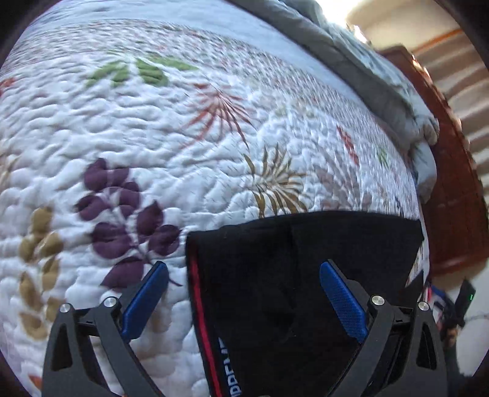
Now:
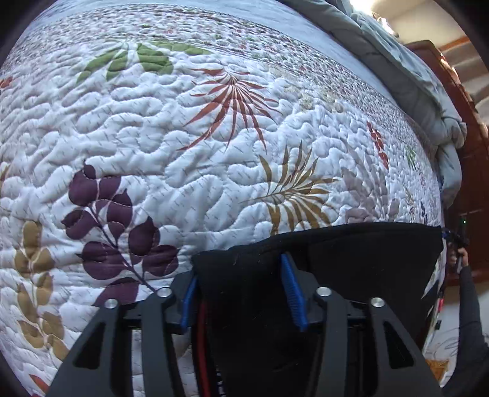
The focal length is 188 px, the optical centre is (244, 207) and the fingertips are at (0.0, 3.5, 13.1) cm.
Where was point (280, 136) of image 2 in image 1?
[259, 139]
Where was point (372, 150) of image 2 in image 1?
[342, 150]
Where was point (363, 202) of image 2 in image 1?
[335, 194]
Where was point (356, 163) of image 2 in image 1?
[326, 161]
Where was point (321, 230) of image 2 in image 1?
[301, 214]
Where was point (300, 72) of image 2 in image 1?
[274, 84]
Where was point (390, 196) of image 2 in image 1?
[362, 189]
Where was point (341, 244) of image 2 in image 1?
[319, 226]
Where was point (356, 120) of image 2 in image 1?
[326, 124]
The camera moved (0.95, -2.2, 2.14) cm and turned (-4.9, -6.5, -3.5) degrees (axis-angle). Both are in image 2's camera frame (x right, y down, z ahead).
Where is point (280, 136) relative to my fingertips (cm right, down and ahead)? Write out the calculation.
In image 1: (259, 139)
Lens distortion: small
With the camera's turn undone = (259, 139) rotated by (4.9, 6.5, 3.5) degrees = (287, 121)
Disparity in y = 121 - 136 = -15 px
Pixels from centre = 121 - 207 = -86 px
Depth = (focal length * move down - pixels from centre * move ahead) / disparity = (188 * (-2.2) - (-86) * 2.14) / (-15) = (-413.6 - (-184.04)) / (-15) = -229.56 / (-15) = 15.3 cm
Right of the camera: about 3.1 cm
Down from the camera: about -6.2 cm
Offset = (right, down, depth) - fingertips = (3.1, -6.2, 15.3) - (0.0, 3.5, 13.1) = (3.1, -9.7, 2.2) cm
If I closed now, would that point be between the fingertips? no
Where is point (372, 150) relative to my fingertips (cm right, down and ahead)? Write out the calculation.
In image 1: (342, 150)
Lens distortion: too large to triangulate
Depth: about 23.0 cm
Right of the camera: about 19.8 cm
Down from the camera: about -8.9 cm
Offset = (right, down, depth) - fingertips = (19.8, -8.9, 23.0) - (0.0, 3.5, 13.1) = (19.8, -12.4, 9.9) cm
If I closed now, would that point be between the fingertips? no
